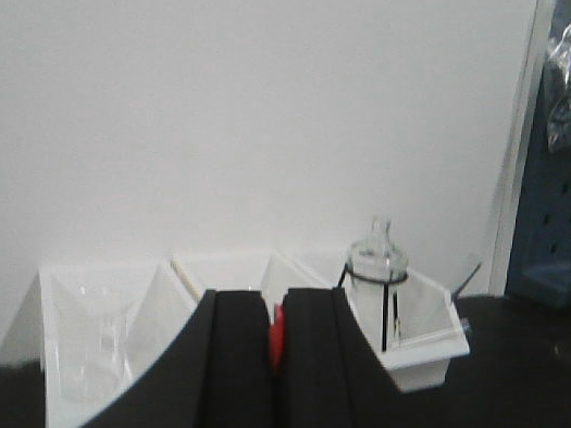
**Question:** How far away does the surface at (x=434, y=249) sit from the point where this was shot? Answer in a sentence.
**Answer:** The photo places the surface at (x=434, y=249) at a depth of 926 mm.

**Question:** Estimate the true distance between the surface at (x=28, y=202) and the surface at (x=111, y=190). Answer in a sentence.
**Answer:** The vector from the surface at (x=28, y=202) to the surface at (x=111, y=190) has a length of 93 mm.

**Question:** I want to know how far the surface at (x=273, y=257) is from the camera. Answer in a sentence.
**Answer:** The distance from the camera to the surface at (x=273, y=257) comes out to 772 mm.

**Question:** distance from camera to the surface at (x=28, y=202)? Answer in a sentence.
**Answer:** Looking through the camera, the surface at (x=28, y=202) is about 620 mm away.

